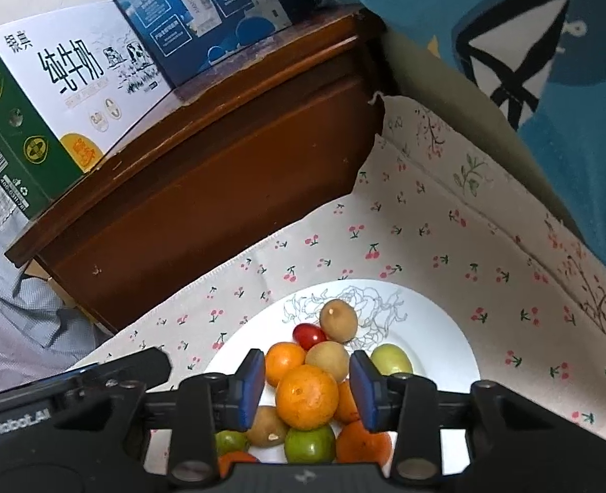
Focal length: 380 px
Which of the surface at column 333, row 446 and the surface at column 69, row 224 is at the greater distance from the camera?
the surface at column 69, row 224

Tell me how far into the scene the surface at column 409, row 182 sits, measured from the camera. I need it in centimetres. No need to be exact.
approx. 31 centimetres

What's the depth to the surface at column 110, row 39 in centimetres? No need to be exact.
approx. 44 centimetres

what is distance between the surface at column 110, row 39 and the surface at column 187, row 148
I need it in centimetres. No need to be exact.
approx. 28 centimetres

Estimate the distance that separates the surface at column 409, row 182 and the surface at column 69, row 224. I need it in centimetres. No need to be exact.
approx. 36 centimetres

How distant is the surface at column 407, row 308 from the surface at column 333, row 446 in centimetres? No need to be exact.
approx. 10 centimetres

